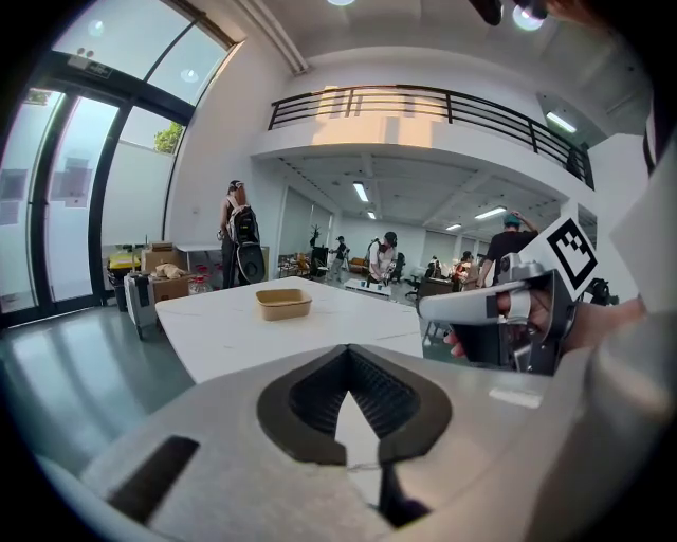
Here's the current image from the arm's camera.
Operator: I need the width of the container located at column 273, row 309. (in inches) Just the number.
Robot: 5.6
